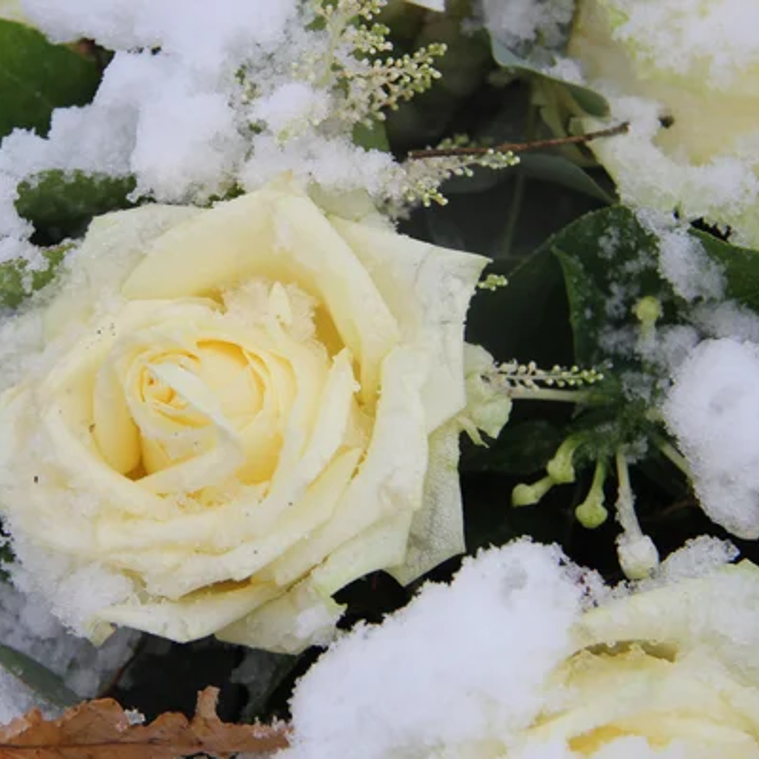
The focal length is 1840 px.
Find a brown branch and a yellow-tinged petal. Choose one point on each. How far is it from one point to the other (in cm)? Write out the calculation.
Brown branch: at (522, 145), depth ~ 32.0 cm
Yellow-tinged petal: at (274, 259), depth ~ 29.8 cm
Gap across the image ~ 4.8 cm
Depth gap = 32.0 - 29.8 = 2.2 cm
Distance = sqrt(gap across the image**2 + depth gap**2) = sqrt(4.8**2 + 2.2**2) = 5.3 cm
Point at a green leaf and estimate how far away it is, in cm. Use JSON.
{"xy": [610, 281], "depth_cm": 32.0}
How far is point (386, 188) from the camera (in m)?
0.31
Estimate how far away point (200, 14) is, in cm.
32.0
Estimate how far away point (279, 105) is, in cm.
30.8
